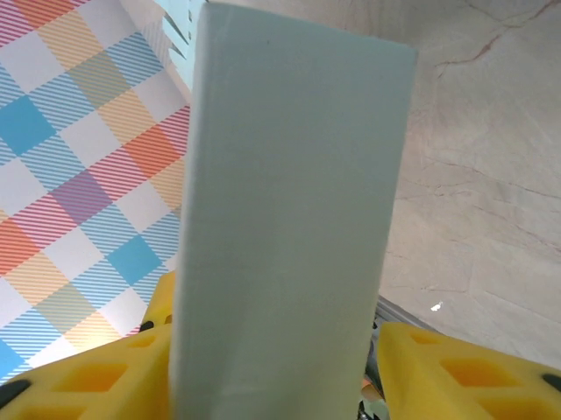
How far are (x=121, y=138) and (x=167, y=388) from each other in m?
0.747

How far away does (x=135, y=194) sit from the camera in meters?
0.752

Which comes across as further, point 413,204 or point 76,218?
point 76,218

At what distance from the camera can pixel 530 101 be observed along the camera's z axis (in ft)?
0.377

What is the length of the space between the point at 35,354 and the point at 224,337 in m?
0.872

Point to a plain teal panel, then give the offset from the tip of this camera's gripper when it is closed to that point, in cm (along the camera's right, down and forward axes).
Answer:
(290, 201), offset (0.1, -3.7, -2.3)

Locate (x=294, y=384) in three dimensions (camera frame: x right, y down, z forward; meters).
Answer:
(0.004, 0.040, 0.078)

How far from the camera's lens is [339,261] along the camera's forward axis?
0.074m

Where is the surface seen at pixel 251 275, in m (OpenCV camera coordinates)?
(-0.005, 0.013, 0.071)

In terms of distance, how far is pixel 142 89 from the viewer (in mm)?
729

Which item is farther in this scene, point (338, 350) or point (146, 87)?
point (146, 87)

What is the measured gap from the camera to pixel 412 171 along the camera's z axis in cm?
19.7

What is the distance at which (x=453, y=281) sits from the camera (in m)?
0.236

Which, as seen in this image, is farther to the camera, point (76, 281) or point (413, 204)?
point (76, 281)

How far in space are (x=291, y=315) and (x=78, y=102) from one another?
0.782 meters

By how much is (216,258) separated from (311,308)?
0.024 m

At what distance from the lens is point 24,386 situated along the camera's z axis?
0.061 meters

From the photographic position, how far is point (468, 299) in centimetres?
23.5
